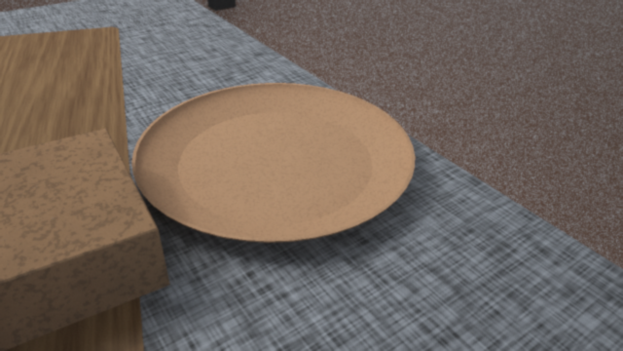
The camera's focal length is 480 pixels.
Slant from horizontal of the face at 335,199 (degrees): 0 deg
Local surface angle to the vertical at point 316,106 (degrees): 69 deg
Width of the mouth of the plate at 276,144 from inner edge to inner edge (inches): 8 inches
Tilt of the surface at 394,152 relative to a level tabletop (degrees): 25 deg
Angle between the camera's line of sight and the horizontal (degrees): 37 deg
